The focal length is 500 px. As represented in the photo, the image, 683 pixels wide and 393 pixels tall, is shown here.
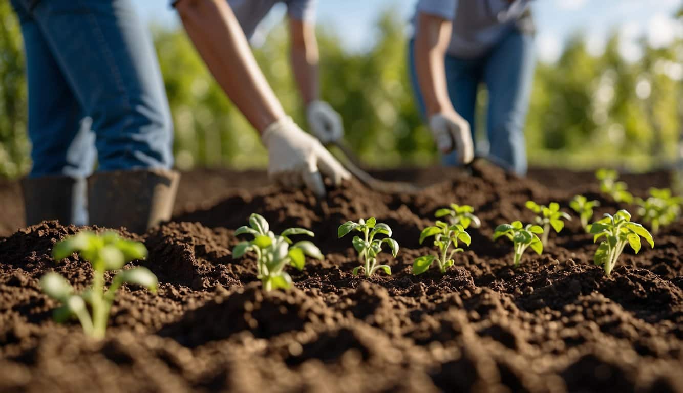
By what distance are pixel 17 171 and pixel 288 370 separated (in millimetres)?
6337

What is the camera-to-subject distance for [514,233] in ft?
6.20

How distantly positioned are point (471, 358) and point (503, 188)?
251 centimetres

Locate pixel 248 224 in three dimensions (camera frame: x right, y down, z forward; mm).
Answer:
(-479, 143, 2547)

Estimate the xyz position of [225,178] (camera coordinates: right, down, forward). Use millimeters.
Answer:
(-1921, -301, 8234)

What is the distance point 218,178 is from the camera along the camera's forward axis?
8094 mm

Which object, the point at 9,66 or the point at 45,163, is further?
the point at 9,66

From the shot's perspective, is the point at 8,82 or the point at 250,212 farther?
the point at 8,82

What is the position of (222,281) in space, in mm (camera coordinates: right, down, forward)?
(-432, 307, 1803)

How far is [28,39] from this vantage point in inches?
108

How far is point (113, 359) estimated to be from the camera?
105 centimetres

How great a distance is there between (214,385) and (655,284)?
1.46 metres

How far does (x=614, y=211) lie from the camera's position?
10.3 feet

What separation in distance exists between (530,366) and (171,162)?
215 cm

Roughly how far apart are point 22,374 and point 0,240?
1.37 meters

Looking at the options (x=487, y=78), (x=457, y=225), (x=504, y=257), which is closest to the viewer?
(x=457, y=225)

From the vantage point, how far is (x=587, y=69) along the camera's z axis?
24672 mm

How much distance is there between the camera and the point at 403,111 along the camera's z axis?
20.5m

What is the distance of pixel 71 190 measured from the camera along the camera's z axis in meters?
2.91

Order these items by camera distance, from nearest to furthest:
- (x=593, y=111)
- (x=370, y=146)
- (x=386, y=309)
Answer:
(x=386, y=309) < (x=370, y=146) < (x=593, y=111)

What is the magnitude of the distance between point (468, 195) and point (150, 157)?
75.6 inches

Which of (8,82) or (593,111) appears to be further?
(593,111)

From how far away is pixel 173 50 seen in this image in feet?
51.1
